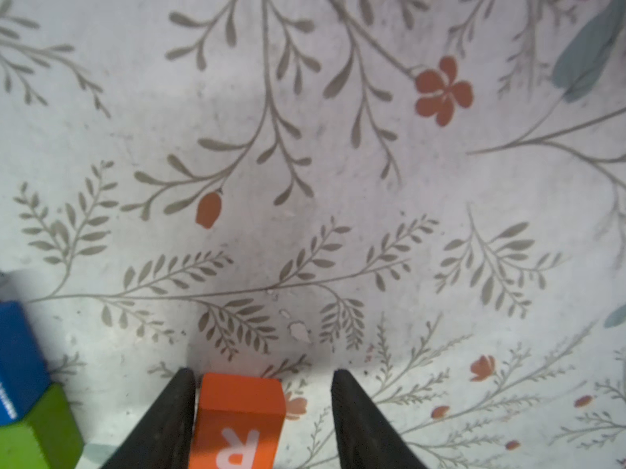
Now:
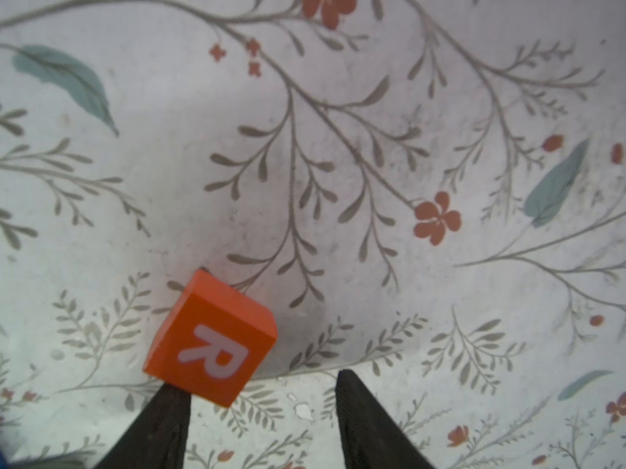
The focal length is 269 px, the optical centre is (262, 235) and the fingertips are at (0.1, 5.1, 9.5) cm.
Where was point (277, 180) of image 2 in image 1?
[248, 44]
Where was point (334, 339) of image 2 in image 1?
[329, 245]
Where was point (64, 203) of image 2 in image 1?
[13, 78]
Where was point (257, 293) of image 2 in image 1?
[235, 187]
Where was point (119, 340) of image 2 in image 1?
[88, 242]
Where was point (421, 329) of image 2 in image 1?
[431, 234]
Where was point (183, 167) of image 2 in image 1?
[140, 31]
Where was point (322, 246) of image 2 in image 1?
[306, 128]
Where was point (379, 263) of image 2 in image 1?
[376, 149]
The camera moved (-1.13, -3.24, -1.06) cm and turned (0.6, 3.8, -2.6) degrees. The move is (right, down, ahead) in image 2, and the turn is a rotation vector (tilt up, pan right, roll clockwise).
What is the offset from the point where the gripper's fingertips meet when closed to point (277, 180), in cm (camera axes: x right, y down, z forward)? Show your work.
In image 1: (248, 44)
Lens distortion: small
With the camera's turn undone = (248, 44) rotated by (-0.6, -3.8, 2.6) degrees = (239, 47)
Disparity in y = 47 − 180 = -133 px
Pixels from centre = 47 − 235 = -188 px
Depth = (focal length × move down − pixels from centre × move ahead) / disparity = (269 × (-3.24) − (-188) × (-1.06)) / (-133) = (-871.56 − 199.28) / (-133) = -1070.84 / (-133) = 8.1 cm
Right of the camera ≈ 0.4 cm
Down from the camera ≈ -1.5 cm
From the fingertips = (right, down, depth) − fingertips = (0.4, -1.5, 8.1) − (0.1, 5.1, 9.5) = (0.3, -6.6, -1.4) cm
Would the fingertips close on that exact spot? no
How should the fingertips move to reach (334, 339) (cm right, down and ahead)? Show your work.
In image 1: (329, 245)
Lens distortion: small
With the camera's turn undone = (329, 245) rotated by (-0.6, -3.8, 2.6) degrees = (310, 250)
Disparity in y = 250 − 339 = -89 px
Pixels from centre = 250 − 235 = 15 px
Depth = (focal length × move down − pixels from centre × move ahead) / disparity = (269 × (-3.24) − 15 × (-1.06)) / (-89) = (-871.56 − (-15.9)) / (-89) = -855.66 / (-89) = 9.6 cm
Right of the camera ≈ 2.6 cm
Down from the camera ≈ 3.5 cm
From the fingertips = (right, down, depth) − fingertips = (2.6, 3.5, 9.6) − (0.1, 5.1, 9.5) = (2.5, -1.6, 0.1) cm
Would the fingertips close on that exact spot? maybe
